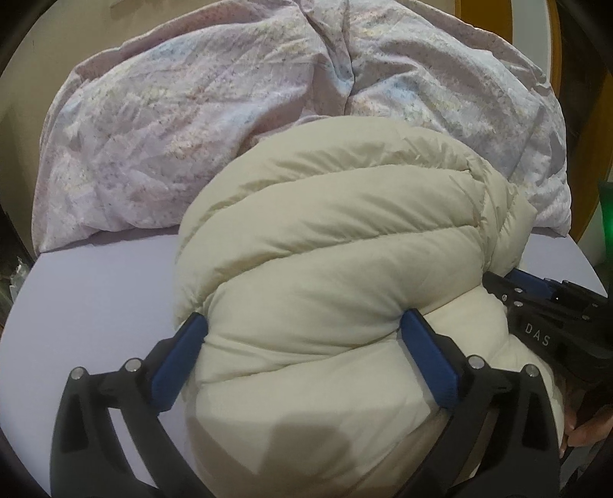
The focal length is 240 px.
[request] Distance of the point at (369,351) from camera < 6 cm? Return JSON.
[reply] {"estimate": false}
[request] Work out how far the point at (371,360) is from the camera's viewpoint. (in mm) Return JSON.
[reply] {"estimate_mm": 92}
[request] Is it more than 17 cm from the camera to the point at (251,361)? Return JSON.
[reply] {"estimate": false}
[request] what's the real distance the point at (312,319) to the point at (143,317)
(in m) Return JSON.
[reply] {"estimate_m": 0.188}
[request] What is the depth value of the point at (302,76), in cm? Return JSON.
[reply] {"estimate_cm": 22.1}
